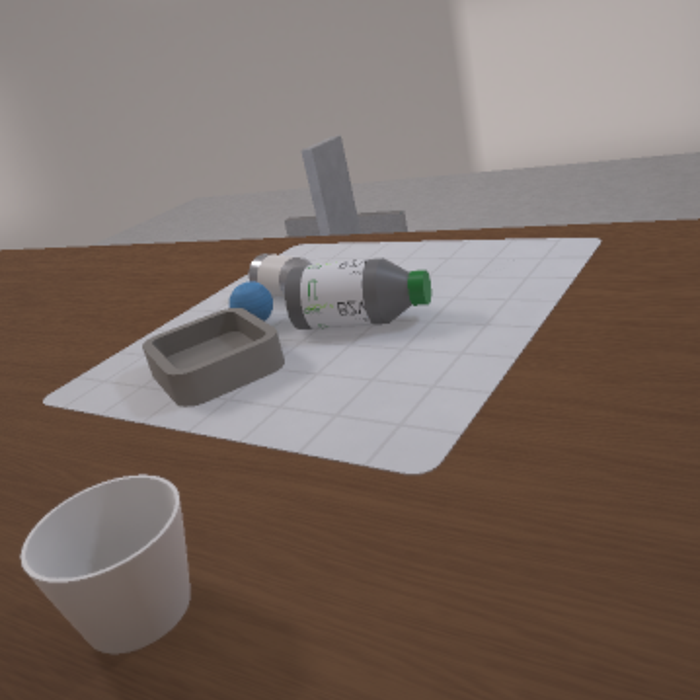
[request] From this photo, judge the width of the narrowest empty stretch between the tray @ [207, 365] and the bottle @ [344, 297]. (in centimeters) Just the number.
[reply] 2.4
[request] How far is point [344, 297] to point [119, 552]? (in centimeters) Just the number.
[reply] 29.1
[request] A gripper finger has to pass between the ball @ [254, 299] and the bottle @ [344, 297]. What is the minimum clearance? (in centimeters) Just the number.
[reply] 3.6
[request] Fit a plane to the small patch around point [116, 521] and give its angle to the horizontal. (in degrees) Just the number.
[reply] 79
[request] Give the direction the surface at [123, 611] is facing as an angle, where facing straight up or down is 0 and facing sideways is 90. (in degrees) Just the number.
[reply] 79
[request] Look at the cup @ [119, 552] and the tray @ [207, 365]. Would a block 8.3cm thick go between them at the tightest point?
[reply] yep
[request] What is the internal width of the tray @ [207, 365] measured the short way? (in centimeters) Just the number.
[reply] 7.9
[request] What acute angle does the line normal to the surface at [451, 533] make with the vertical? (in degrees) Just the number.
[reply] 0
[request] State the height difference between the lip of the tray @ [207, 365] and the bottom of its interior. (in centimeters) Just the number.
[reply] 2.0
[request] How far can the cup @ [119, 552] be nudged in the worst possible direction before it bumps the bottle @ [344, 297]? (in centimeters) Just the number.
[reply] 27.0
